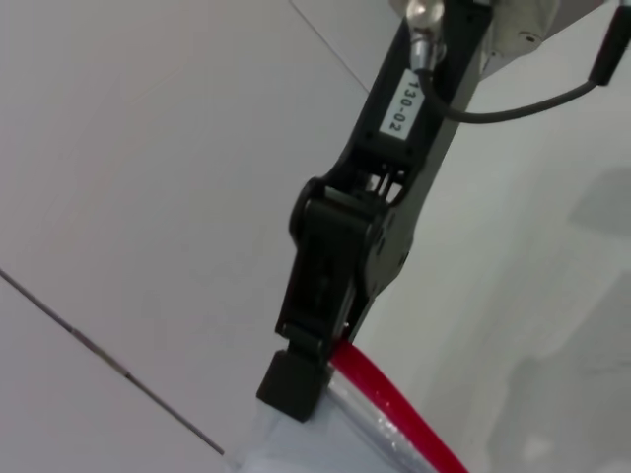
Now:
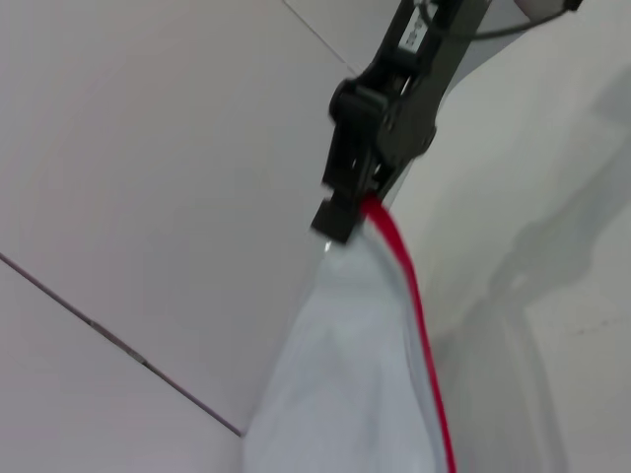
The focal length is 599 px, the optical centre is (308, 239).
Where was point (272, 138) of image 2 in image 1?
[273, 138]
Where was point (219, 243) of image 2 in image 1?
[214, 244]
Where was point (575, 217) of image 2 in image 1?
[588, 238]
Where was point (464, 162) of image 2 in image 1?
[469, 174]
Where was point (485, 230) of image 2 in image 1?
[491, 245]
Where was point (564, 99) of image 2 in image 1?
[577, 116]
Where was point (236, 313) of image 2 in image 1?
[228, 317]
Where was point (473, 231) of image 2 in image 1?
[478, 245]
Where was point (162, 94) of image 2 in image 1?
[162, 86]
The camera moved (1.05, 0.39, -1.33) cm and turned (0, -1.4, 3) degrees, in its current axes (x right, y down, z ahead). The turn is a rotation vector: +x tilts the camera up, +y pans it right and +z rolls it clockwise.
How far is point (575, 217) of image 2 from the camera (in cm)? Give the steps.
Same point in image 1: (588, 238)
Lens distortion: small
Corrected for the turn = (588, 238) rotated by (0, 1.4, -3) degrees = (606, 223)
Parallax in x = 606 - 575 = 31 px
Pixels from centre = 606 - 308 = 298 px
Depth = (focal length × move right - pixels from centre × move ahead) / parallax = (599 × 1.05 - 298 × (-1.33)) / 31 = (628.95 - (-396.34)) / 31 = 1025.29 / 31 = 33.1 cm
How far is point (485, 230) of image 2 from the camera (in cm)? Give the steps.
Same point in image 1: (491, 245)
Lens distortion: small
Corrected for the turn = (491, 245) rotated by (0, 1.4, -3) degrees = (507, 235)
Parallax in x = 507 - 485 = 22 px
Pixels from centre = 507 - 308 = 199 px
Depth = (focal length × move right - pixels from centre × move ahead) / parallax = (599 × 1.05 - 199 × (-1.33)) / 22 = (628.95 - (-264.67)) / 22 = 893.62 / 22 = 40.6 cm
